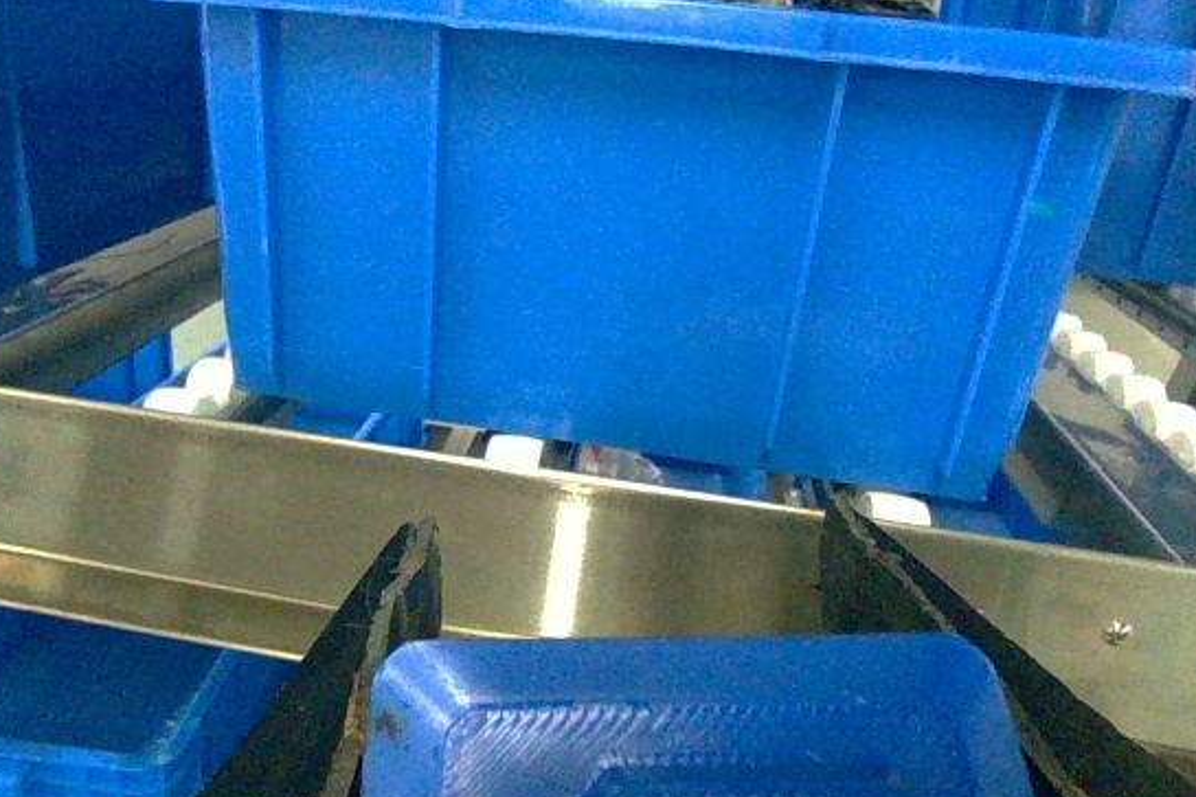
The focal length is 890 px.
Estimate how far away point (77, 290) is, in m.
0.418
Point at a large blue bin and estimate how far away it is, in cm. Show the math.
Pixel: (799, 266)
Edges: (218, 187), (1070, 271)
Span in the image = sqrt((1070 - 218)**2 + (271 - 187)**2) = 856 px
True span ~ 30.3 cm
Distance = focal length * true span / span in the image = 890 * 30.3 / 856 = 31.5 cm
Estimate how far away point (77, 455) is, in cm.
32.4
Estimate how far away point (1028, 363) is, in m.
0.315
